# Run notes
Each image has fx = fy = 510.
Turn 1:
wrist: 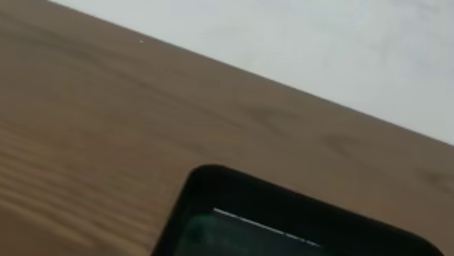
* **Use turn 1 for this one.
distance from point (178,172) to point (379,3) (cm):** 30.5
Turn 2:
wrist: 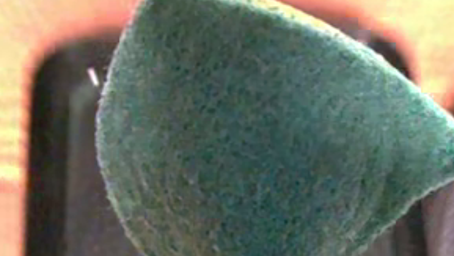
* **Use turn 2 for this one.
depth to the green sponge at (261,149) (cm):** 7.6
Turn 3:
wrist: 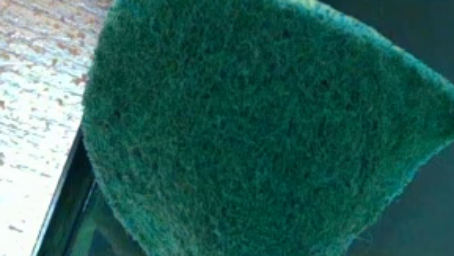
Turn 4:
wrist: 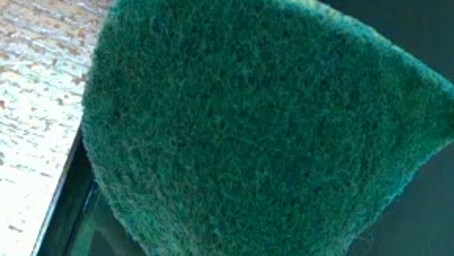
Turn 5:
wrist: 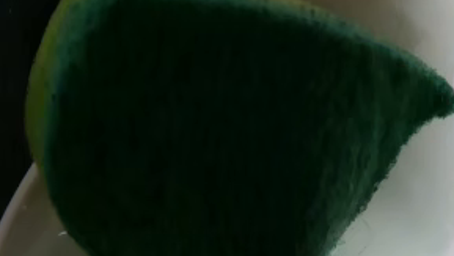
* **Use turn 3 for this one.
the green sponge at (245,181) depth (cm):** 8.3
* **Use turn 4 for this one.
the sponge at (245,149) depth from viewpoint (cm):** 8.3
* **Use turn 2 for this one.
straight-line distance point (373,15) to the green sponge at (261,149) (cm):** 25.1
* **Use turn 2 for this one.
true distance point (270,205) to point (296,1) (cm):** 24.7
